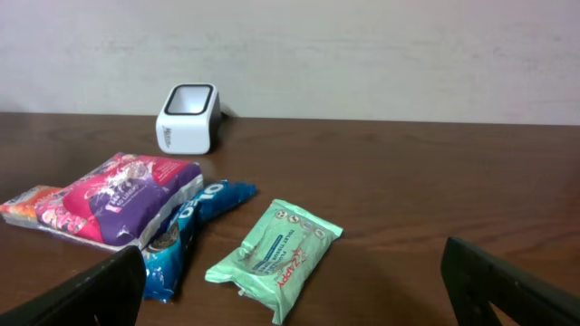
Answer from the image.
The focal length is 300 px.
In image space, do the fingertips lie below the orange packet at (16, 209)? Yep
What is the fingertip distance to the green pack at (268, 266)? Around 172 millimetres
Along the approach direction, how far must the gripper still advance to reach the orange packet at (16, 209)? Around 205 millimetres
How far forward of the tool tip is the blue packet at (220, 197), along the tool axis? Around 225 millimetres
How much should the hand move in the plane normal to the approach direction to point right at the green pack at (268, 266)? Left: 17 millimetres, then down: 119 millimetres
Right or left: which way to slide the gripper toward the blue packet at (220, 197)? Left
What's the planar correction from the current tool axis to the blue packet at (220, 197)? Left: 80 millimetres, then down: 111 millimetres
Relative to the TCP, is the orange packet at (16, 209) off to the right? Nope
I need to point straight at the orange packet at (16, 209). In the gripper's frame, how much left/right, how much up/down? Left: 310 millimetres, then down: 116 millimetres
